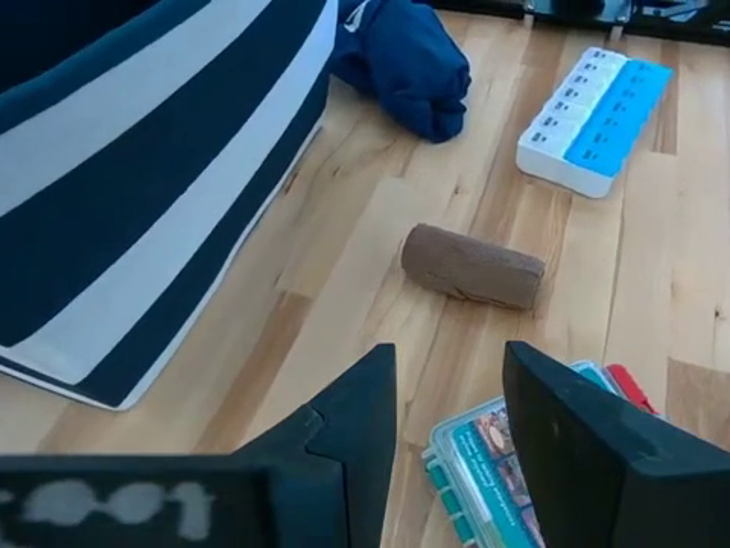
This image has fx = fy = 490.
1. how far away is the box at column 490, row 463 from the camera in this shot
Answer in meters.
It's 0.263 meters away.
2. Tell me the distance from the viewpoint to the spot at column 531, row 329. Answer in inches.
Its depth is about 14.2 inches.
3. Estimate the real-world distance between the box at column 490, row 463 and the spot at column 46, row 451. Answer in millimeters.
Around 293 millimeters, point to point.
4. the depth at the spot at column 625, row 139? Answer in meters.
About 0.429 meters.
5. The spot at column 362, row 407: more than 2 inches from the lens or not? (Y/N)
Y
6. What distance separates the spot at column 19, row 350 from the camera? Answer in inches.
Its depth is about 8.8 inches.
